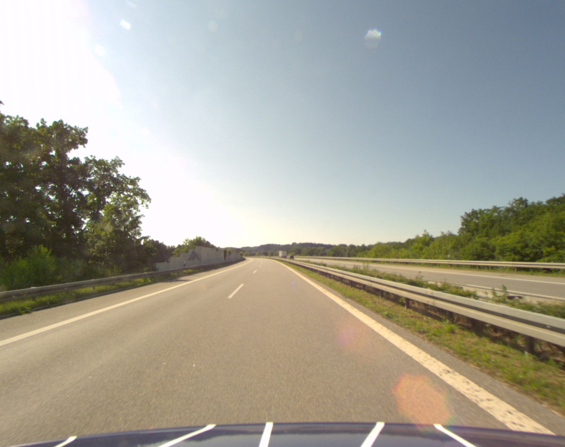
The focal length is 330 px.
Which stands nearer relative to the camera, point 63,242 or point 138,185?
point 63,242

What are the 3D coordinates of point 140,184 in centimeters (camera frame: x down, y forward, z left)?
(-608, 5352, 2344)

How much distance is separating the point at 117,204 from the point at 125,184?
27314 millimetres

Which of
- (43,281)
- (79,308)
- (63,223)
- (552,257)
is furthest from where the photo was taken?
(63,223)

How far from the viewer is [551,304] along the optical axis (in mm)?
10817

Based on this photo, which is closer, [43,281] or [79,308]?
[79,308]

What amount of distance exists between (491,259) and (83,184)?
50459 mm

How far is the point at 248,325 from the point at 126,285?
42.3 ft

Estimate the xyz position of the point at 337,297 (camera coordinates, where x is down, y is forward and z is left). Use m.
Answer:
(2.82, 12.30, -2.01)

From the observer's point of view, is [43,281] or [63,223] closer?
[43,281]

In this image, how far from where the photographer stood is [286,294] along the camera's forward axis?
1332cm

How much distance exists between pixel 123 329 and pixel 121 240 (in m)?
20.9

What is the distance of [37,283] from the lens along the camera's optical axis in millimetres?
15012

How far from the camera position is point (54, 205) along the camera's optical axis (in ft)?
141

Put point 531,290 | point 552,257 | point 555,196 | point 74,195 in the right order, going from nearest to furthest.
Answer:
point 531,290 → point 552,257 → point 74,195 → point 555,196

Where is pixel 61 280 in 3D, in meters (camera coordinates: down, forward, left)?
(2.84, 15.75, 11.17)

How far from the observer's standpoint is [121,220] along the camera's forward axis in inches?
1076

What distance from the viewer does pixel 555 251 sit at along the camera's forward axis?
23454 millimetres

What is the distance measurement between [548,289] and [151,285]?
2038cm

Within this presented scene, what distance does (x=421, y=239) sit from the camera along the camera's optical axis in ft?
156

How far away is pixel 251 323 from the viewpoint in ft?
25.9

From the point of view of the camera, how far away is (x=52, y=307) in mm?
10893

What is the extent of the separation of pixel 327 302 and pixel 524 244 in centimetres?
2256
